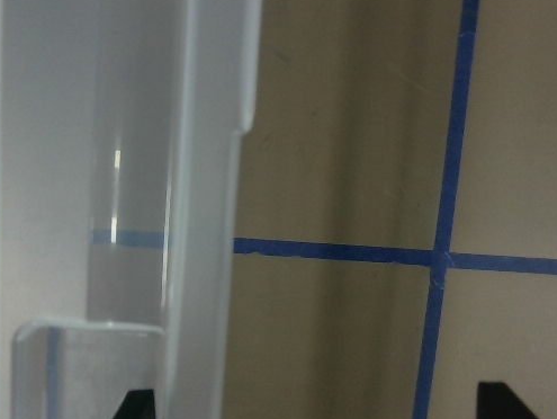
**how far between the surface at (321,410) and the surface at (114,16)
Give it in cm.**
27.0 centimeters

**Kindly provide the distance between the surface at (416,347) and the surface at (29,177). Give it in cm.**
25.8 centimeters

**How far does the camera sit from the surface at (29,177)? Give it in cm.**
30.6 centimeters

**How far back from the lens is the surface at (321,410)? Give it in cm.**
33.6 centimeters

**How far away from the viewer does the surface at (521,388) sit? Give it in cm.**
34.0 centimeters

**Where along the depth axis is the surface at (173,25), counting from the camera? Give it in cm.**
29.7 centimeters

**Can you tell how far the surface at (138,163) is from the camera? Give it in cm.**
30.8 centimeters

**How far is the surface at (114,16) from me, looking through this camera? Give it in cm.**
29.5 centimeters

